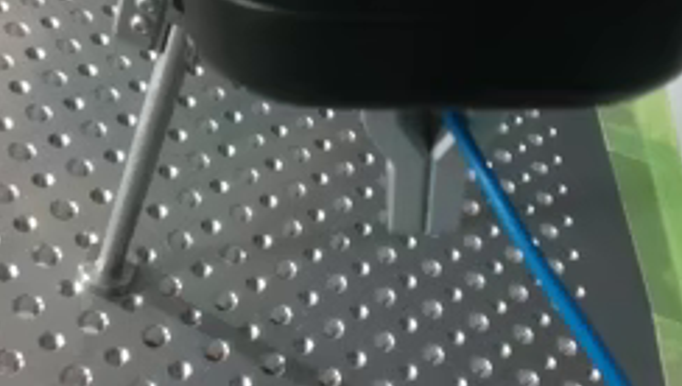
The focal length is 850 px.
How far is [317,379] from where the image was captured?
0.294 metres

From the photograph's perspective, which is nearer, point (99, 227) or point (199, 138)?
point (99, 227)

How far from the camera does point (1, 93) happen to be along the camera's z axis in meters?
0.319

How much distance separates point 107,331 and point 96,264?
0.073 ft

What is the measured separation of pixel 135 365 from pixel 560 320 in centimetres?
17.4

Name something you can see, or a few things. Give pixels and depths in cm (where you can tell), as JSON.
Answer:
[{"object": "upright post", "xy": [135, 169], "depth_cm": 24.8}, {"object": "blue cable", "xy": [557, 300]}]

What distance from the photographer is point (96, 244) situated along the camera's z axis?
0.291 m

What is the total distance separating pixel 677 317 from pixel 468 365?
11.8 cm

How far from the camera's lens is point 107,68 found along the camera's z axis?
1.138 ft

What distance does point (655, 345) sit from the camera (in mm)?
362

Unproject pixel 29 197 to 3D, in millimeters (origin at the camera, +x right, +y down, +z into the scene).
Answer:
(-107, 1, 296)

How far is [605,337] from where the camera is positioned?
1.164 ft

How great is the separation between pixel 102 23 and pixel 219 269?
128 mm

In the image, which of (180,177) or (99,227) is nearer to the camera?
(99,227)

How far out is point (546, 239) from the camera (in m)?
0.379

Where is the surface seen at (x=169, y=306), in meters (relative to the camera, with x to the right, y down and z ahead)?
(-0.058, 0.038, 0.290)

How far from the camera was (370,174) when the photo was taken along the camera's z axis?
363 millimetres
